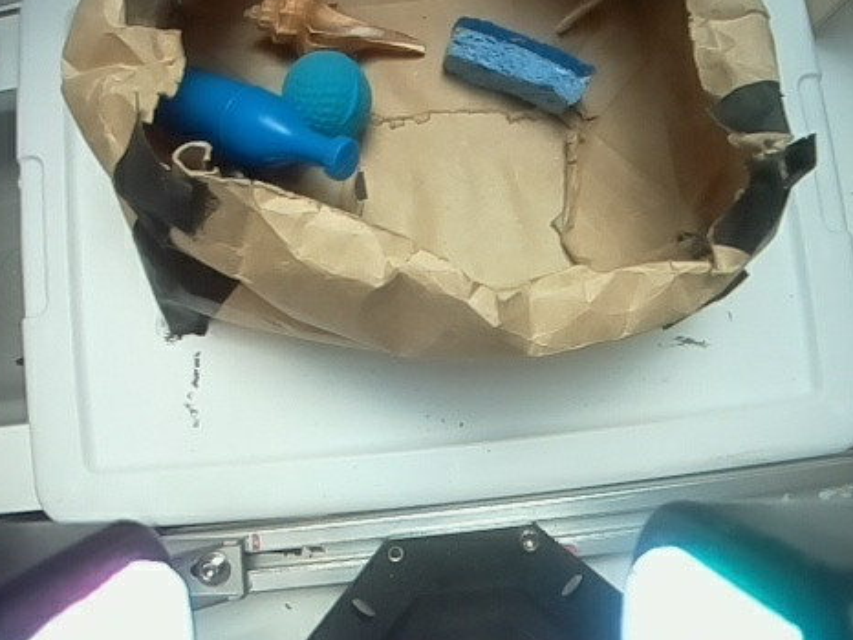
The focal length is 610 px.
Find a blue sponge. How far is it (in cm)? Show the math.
Location: (517, 63)
Edges: (449, 42), (584, 90)
Span in the image = sqrt((584 - 449)**2 + (90 - 42)**2) = 143 px
Physical span ~ 6.8 cm
Depth = focal length * physical span / span in the image = 610 * 6.8 / 143 = 29.0 cm
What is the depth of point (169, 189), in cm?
19.3
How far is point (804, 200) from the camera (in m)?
0.303
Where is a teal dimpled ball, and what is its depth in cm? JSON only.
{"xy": [324, 88], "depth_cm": 27.2}
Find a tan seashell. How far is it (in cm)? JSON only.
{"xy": [324, 22], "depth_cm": 29.0}
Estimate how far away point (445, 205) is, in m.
0.300
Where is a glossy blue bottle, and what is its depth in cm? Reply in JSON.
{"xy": [255, 125], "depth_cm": 25.7}
